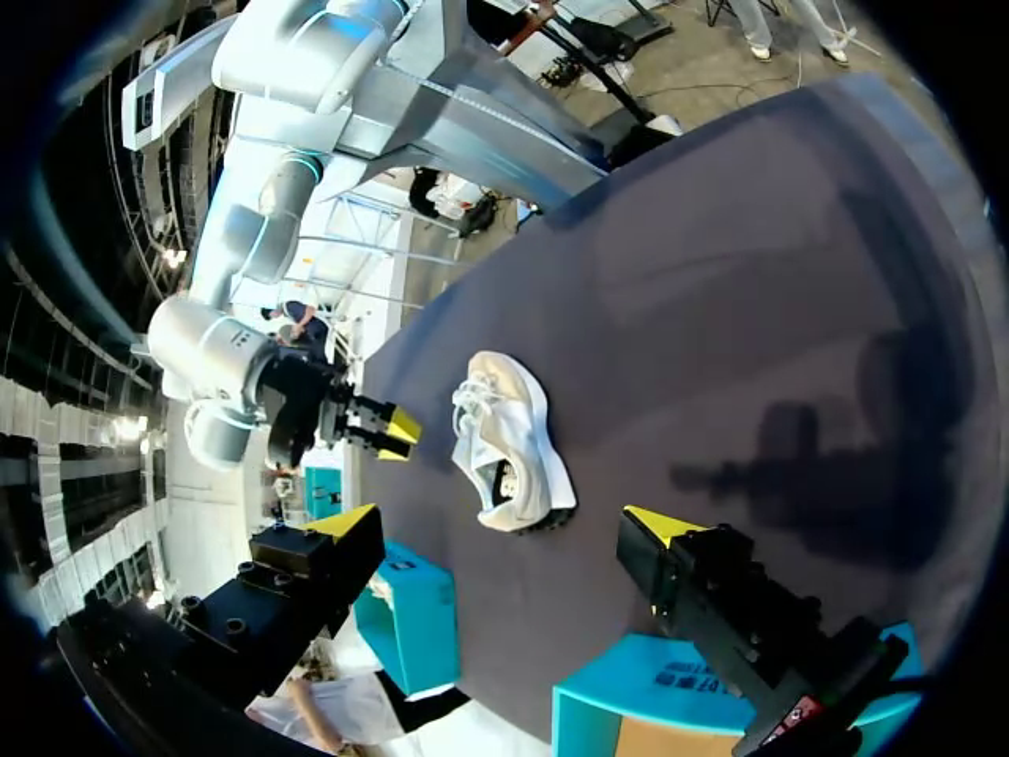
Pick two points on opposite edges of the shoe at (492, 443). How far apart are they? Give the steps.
Actual size ≈ 13.2 cm
Opposite edges: (453, 455), (546, 427)
Size in the image = √((546 - 453)² + (455 - 427)²) = 97 px
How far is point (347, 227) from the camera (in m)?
3.08
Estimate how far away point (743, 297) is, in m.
0.28
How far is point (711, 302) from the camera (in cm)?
30.6
